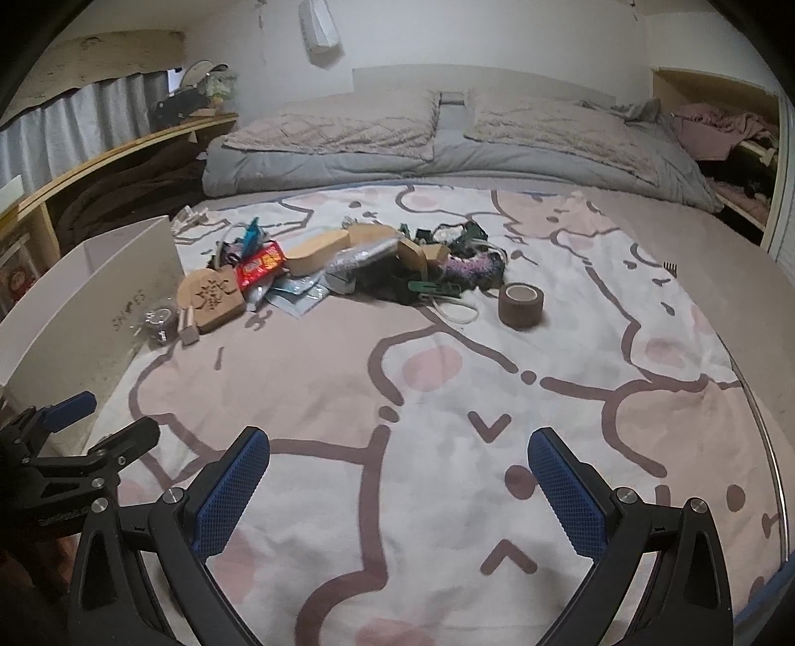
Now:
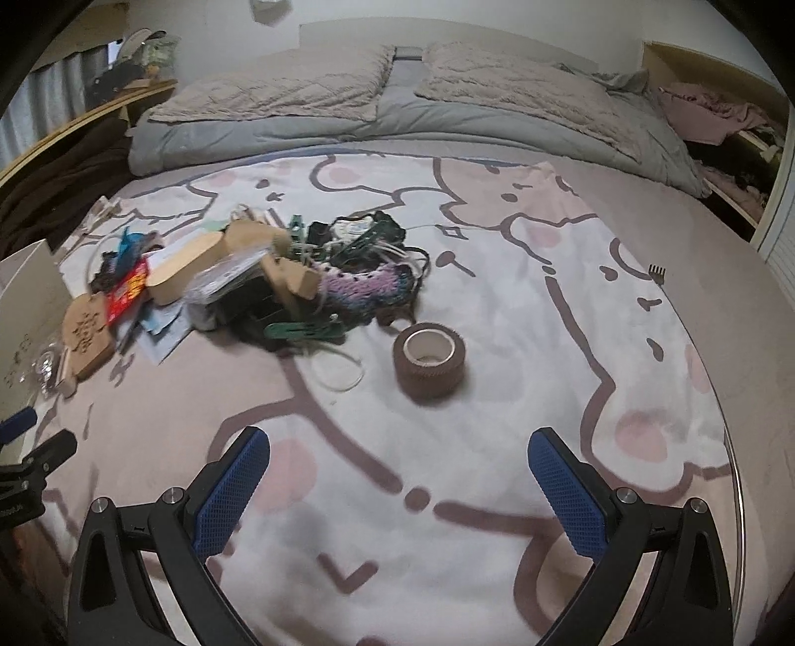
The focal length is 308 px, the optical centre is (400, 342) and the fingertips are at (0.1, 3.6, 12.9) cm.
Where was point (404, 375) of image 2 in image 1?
[508, 309]
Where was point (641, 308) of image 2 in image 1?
[655, 284]
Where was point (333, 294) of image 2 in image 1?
[450, 269]
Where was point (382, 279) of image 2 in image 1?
[480, 261]
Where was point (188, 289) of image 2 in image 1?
[331, 262]
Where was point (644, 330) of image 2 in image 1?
[658, 297]
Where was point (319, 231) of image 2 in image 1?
[424, 235]
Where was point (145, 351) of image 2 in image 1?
[283, 308]
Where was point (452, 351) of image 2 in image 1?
[536, 295]
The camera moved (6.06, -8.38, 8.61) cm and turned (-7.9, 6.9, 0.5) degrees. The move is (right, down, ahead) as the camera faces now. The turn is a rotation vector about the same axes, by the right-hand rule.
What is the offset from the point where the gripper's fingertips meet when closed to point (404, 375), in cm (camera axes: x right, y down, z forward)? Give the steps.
Same point in image 1: (508, 309)
Lens distortion: small
With the camera's turn undone = (508, 309) rotated by (7.9, -6.9, -0.5) degrees = (469, 266)
Disparity in y = 266 - 375 = -109 px
Pixels from centre = 266 - 342 = -76 px
Depth = (focal length * move down - pixels from centre * move ahead) / disparity = (308 * (-8.38) - (-76) * 8.61) / (-109) = (-2581.04 - (-654.36)) / (-109) = -1926.68 / (-109) = 17.7 cm
Right of the camera = (x - centre x) * depth / focal length = (404 - 400) * 17.7 / 308 = 0.2 cm
Down from the camera = (y - centre y) * depth / focal length = (375 - 342) * 17.7 / 308 = 1.9 cm
From the fingertips = (right, down, depth) - fingertips = (0.2, 1.9, 17.7) - (0.1, 3.6, 12.9) = (0.1, -1.7, 4.8) cm
Would closing now pinch that exact spot? no
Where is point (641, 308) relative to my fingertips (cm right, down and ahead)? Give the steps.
Same point in image 1: (655, 284)
Lens distortion: too large to triangulate
Depth by eye ~ 21.8 cm
Right of the camera ~ 22.2 cm
Down from the camera ~ -3.1 cm
From the fingertips = (right, down, depth) - fingertips = (22.2, -3.1, 21.8) - (0.1, 3.6, 12.9) = (22.1, -6.7, 8.9) cm
Would closing now pinch that exact spot? no
